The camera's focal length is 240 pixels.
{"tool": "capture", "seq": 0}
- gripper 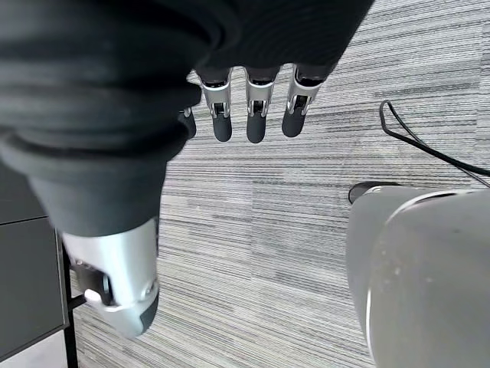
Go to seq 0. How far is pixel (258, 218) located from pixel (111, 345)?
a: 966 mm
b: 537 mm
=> a
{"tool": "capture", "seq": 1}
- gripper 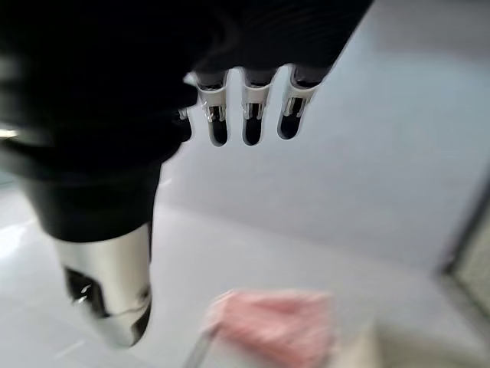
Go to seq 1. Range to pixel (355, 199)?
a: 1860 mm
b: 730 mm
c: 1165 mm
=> c
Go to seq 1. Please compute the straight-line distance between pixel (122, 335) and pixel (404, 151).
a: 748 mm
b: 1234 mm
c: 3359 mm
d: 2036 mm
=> b
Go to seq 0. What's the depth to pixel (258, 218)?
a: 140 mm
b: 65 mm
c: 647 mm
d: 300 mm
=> c
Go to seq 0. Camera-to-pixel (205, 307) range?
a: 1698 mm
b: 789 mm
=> b
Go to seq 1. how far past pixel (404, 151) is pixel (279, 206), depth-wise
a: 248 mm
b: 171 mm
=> a
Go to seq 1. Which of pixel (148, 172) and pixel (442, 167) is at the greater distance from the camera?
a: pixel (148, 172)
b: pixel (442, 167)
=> b
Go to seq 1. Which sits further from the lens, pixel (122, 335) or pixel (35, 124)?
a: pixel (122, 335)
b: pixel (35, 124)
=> a
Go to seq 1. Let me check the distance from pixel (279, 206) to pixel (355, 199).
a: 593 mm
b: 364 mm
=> b
